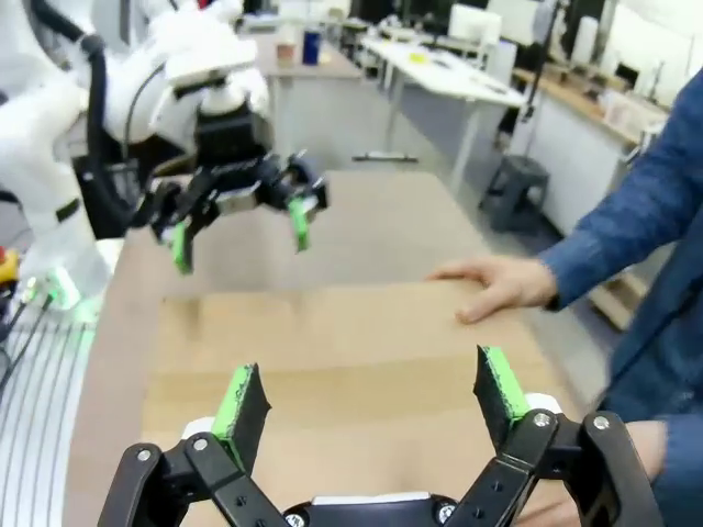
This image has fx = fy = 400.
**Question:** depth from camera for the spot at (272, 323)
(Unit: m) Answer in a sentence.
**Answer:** The z-distance from the camera to the spot at (272, 323) is 0.346m.

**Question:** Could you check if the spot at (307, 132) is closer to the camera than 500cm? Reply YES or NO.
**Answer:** YES

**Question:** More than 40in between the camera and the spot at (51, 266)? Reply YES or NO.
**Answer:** NO

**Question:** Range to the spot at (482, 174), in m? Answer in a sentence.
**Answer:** Looking through the camera, the spot at (482, 174) is about 2.829m away.

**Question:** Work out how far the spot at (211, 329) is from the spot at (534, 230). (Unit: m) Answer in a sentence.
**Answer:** The straight-line distance between the spot at (211, 329) and the spot at (534, 230) is 2.412m.

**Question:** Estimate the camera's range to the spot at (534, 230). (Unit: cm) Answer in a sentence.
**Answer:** In this image, the depth of the spot at (534, 230) is roughly 235.4cm.

